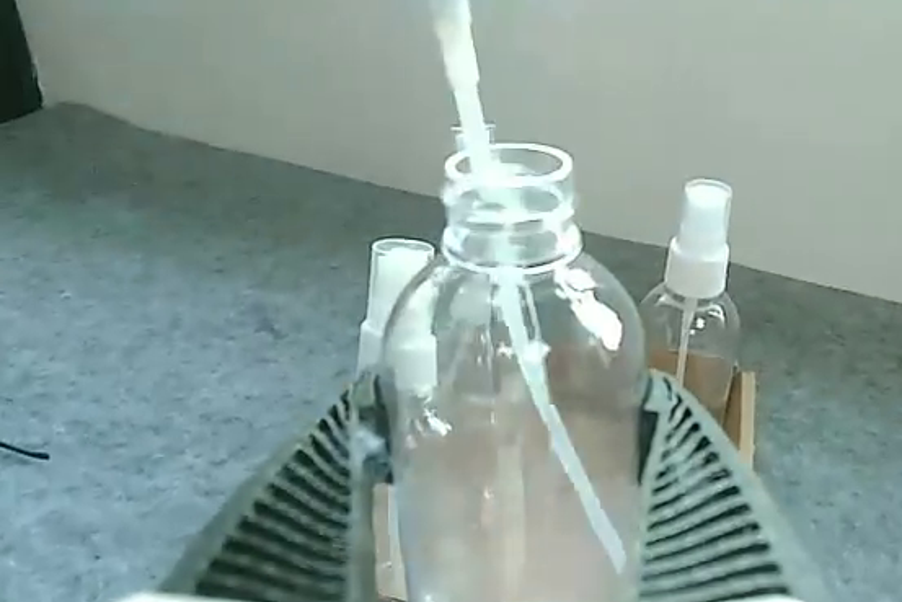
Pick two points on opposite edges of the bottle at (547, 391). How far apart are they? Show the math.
Actual size: about 4.0 cm
Edge pixels: (382, 391), (641, 391)
Size in pixels = 641 - 382 = 259 px
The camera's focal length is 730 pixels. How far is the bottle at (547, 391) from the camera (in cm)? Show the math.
Depth = focal length * actual size / size in pixels = 730 * 4.0 / 259 = 11.3 cm
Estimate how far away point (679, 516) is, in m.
0.092
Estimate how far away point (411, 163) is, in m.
0.566
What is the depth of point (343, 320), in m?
0.422
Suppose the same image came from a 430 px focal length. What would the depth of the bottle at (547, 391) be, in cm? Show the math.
Depth = focal length * actual size / size in pixels = 430 * 4.0 / 259 = 6.6 cm
